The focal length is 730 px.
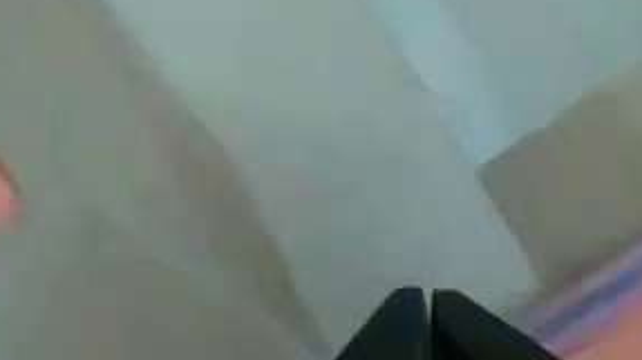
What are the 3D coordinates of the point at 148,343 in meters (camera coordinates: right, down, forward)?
(-0.029, 0.028, 0.123)

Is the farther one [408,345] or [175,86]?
[175,86]

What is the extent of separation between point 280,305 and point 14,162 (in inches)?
1.97

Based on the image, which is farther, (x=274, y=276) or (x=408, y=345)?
(x=274, y=276)

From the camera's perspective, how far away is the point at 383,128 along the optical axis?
0.417ft

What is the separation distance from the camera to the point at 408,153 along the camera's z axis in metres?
0.127

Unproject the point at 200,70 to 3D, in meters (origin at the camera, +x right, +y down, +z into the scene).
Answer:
(-0.020, -0.018, 0.125)

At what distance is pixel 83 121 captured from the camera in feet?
0.406

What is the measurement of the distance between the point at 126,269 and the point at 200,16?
4.5cm

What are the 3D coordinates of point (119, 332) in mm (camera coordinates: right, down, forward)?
(-34, 26, 123)

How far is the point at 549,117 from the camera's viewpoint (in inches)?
5.09

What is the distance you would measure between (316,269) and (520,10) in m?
0.059

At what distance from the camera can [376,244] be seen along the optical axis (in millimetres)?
126

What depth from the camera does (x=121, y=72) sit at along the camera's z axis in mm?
125

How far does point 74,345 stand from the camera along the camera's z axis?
0.402 feet

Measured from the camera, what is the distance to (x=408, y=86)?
0.419ft

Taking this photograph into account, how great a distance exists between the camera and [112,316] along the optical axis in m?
0.123

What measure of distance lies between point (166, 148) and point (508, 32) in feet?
0.208

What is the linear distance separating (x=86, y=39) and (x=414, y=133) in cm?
5.8

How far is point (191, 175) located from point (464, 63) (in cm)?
5.2
